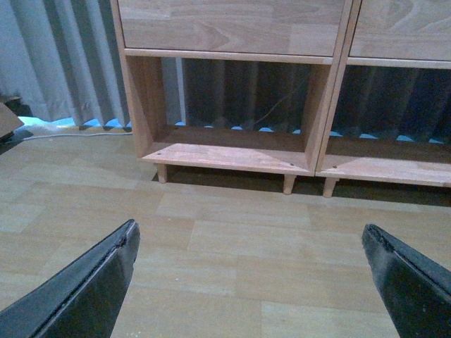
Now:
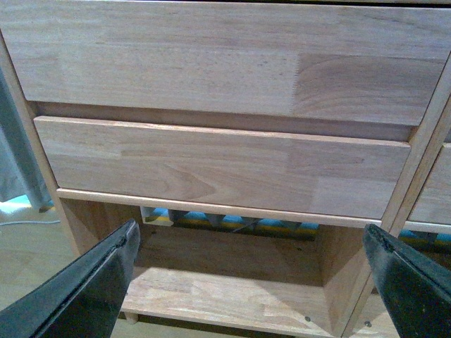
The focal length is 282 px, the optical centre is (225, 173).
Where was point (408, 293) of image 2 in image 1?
on the gripper
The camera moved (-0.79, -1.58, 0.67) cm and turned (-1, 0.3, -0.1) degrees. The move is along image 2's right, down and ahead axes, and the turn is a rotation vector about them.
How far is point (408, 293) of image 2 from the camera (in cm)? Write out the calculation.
Match in image 1: it moves with the camera, so can't triangulate
Depth by eye: about 7.9 cm
